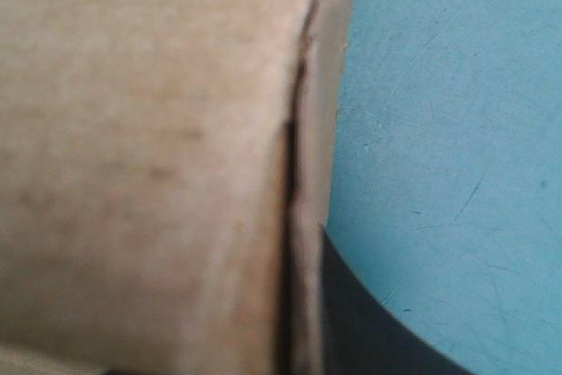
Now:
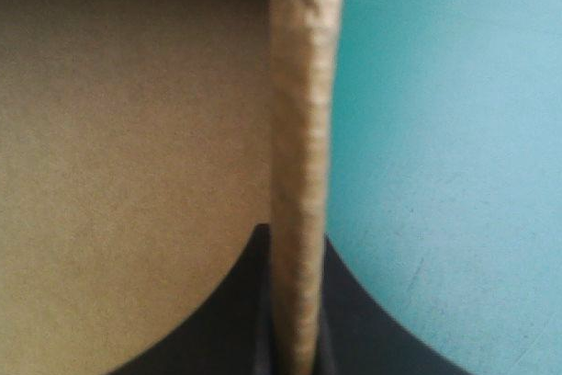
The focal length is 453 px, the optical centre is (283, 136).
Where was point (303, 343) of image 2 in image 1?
moved
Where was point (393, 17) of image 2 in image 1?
out of view
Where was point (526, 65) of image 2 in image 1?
out of view
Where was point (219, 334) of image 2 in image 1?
on the gripper
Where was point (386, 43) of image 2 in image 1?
out of view
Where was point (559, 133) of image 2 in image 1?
out of view
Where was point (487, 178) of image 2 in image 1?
out of view
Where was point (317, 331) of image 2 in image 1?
on the gripper
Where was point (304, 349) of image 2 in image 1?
moved
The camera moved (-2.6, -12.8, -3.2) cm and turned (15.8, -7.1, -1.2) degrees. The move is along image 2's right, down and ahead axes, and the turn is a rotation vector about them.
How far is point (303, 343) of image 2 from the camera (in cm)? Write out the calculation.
Match in image 1: it moved, so can't triangulate
Estimated depth ~ 7.5 cm
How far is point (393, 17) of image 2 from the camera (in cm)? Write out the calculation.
Match in image 1: out of view, so can't triangulate
Estimated depth ~ 45.7 cm
